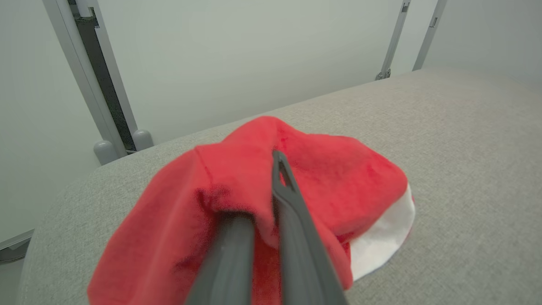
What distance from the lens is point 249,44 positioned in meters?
0.56

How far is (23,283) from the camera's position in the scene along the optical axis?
0.579ft

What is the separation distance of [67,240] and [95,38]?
36.3 cm

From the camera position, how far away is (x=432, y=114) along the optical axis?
351mm

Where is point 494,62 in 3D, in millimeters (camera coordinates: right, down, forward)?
(721, -289, 683)

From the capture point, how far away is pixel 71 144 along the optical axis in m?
0.44

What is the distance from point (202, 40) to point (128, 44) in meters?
0.15

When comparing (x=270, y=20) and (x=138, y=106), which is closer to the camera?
(x=138, y=106)

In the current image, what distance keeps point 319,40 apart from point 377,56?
1.248 feet

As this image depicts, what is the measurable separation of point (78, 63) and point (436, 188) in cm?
57.4

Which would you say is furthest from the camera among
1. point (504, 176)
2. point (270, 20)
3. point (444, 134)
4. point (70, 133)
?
point (270, 20)

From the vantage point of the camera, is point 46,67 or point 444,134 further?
point 46,67

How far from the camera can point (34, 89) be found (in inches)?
14.13

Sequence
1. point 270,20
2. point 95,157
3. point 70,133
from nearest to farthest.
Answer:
1. point 70,133
2. point 95,157
3. point 270,20

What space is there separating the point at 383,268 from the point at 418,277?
24 mm

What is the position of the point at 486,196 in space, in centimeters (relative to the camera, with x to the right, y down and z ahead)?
(21.7, 4.4, 21.9)

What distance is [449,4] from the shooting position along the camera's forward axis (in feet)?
2.38

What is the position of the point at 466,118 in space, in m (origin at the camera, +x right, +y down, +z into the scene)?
(0.309, -0.054, 0.345)

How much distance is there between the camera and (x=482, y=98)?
418 mm

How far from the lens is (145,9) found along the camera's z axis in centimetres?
39.4

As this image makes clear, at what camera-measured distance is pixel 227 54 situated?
1.769 feet

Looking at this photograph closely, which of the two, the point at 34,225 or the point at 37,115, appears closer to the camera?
the point at 37,115

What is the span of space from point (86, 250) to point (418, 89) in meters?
0.58
